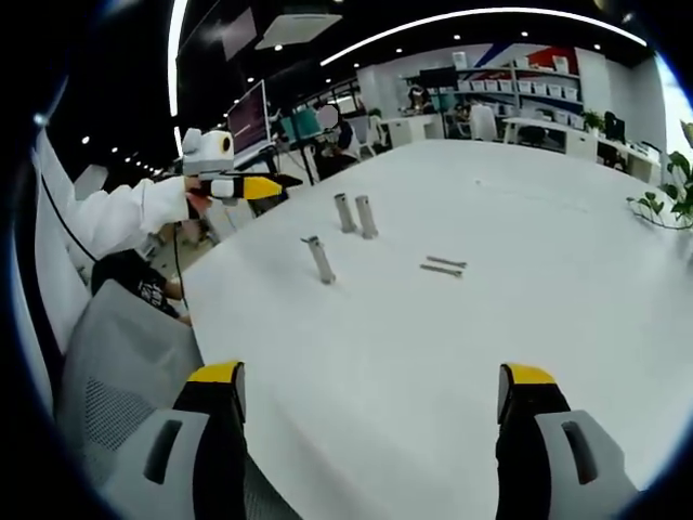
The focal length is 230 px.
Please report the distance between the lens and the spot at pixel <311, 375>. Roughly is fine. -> 190 millimetres
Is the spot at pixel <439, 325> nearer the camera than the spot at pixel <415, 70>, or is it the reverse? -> The spot at pixel <439, 325>
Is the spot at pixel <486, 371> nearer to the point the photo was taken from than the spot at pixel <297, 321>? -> Yep
